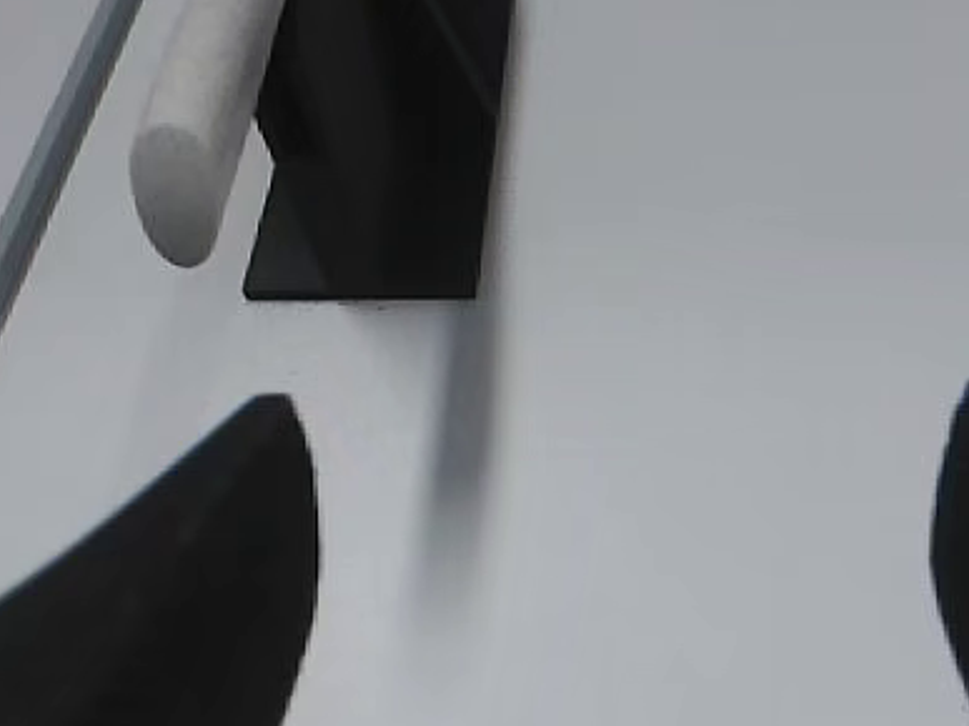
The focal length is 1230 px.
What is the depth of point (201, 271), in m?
0.42
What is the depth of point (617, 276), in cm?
41.1
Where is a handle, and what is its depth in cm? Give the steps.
Location: (216, 78)
Endpoints: (171, 35), (267, 63)
Span in the image = sqrt((267 - 171)^2 + (63 - 35)^2) = 100 px
Actual span: about 2.3 cm
Distance = focal length * actual span / span in the image = 1230 * 2.3 / 100 = 28.3 cm
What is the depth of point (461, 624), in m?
0.34
